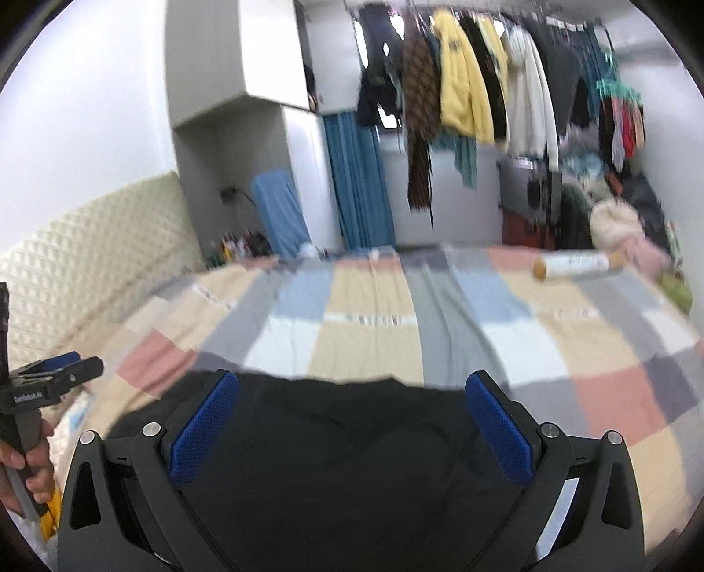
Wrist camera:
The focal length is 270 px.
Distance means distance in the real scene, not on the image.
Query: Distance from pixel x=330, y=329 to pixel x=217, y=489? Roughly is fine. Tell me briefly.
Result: Going straight from pixel x=217, y=489 to pixel x=330, y=329 covers 475 millimeters.
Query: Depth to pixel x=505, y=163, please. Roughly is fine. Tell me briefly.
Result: The depth of pixel x=505, y=163 is 1592 millimeters.
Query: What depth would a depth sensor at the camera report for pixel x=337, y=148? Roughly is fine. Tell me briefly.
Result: Judging by eye, pixel x=337, y=148 is 1812 millimeters from the camera.
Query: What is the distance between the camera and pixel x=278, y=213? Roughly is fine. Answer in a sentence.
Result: The distance between the camera and pixel x=278, y=213 comes out to 1119 millimeters.
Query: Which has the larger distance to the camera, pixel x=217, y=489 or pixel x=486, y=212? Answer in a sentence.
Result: Of pixel x=217, y=489 and pixel x=486, y=212, the one sitting further away is pixel x=486, y=212.
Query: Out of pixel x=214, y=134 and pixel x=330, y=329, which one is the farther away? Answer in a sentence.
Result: Of pixel x=214, y=134 and pixel x=330, y=329, the more remote from the camera is pixel x=214, y=134.
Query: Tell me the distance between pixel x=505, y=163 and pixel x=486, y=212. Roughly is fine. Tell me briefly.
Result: As the crow flies, pixel x=505, y=163 to pixel x=486, y=212 is 469 millimeters.
